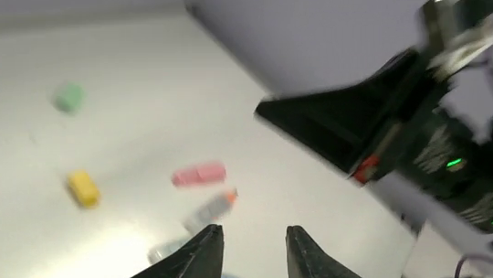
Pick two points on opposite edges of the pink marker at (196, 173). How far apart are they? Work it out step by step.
True size ≈ 8.6 cm
Opposite edges: (171, 177), (225, 170)
Apparent size = √((225 - 171)² + (177 - 170)²) = 54 px
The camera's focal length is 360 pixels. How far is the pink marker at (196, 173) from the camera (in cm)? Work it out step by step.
Depth = focal length · true size / apparent size = 360 · 8.6 / 54 = 57.3 cm
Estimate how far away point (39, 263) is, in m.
0.37
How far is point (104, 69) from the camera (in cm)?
56.9
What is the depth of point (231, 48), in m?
0.85
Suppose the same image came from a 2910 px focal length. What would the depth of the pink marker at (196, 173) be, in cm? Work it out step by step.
Depth = focal length · true size / apparent size = 2910 · 8.6 / 54 = 463.4 cm
